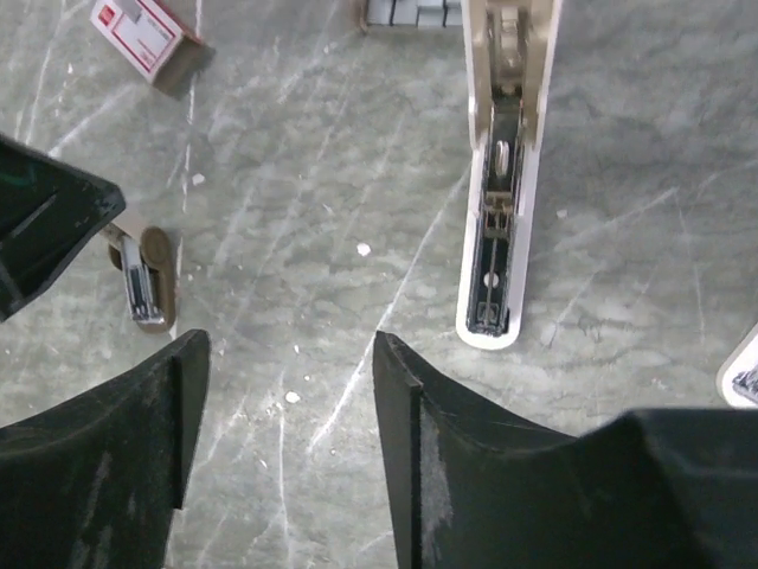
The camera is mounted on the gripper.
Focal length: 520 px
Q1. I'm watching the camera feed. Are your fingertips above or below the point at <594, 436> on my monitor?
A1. above

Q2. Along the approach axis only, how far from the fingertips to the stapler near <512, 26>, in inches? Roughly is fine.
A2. 3 inches

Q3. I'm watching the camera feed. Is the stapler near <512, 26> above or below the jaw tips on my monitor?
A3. above

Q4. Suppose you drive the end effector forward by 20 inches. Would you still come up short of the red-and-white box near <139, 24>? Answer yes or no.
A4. no

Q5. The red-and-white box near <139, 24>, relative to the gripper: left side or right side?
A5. left

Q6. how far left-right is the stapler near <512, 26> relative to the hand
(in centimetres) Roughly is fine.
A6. right by 7 centimetres

